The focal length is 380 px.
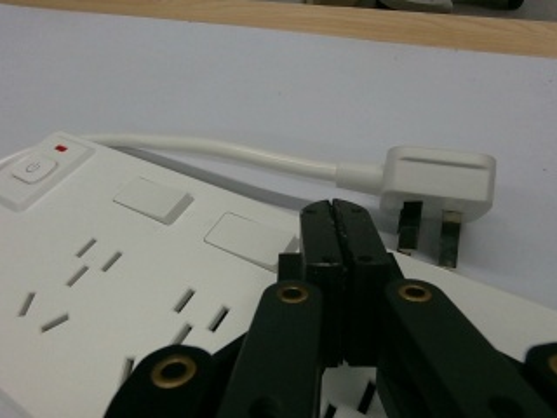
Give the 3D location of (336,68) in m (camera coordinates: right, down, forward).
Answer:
(0.036, -0.086, 0.230)

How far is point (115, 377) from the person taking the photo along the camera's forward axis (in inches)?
3.92

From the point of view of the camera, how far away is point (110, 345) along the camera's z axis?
0.346 ft

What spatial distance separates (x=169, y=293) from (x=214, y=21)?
0.306m

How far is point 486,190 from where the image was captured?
11.4 centimetres

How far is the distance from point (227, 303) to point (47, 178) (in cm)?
9.7

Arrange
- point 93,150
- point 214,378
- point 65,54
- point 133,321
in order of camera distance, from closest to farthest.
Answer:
point 214,378 → point 133,321 → point 93,150 → point 65,54

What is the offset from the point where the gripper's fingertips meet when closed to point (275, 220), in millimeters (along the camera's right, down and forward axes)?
(-16, -3, 14)

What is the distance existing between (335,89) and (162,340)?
16.5 cm

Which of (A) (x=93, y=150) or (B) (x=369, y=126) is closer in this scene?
(A) (x=93, y=150)

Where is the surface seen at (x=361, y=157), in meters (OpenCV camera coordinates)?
(0.039, -0.024, 0.176)

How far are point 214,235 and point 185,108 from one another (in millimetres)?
123

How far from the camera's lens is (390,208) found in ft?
0.443

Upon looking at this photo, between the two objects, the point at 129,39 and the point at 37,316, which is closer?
the point at 37,316

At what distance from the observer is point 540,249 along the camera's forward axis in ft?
0.432

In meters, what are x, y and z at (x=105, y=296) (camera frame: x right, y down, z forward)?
(-0.052, 0.026, 0.116)

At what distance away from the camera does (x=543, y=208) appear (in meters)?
0.143

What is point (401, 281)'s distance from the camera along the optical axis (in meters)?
0.072

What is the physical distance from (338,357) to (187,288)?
55 mm

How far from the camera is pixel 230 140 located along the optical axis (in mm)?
198

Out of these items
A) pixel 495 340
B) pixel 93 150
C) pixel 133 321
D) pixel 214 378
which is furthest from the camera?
pixel 93 150

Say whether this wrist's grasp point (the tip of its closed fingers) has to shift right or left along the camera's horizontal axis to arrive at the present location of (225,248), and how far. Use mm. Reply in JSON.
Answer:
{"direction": "left", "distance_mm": 32}

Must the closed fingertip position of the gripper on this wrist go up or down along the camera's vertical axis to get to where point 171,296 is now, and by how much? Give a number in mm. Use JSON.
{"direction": "down", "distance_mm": 19}

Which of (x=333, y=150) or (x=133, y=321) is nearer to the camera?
(x=133, y=321)

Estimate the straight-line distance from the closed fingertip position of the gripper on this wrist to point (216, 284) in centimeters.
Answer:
3.7

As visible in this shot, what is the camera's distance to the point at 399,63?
0.224m

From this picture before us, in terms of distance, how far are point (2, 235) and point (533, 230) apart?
19.5cm
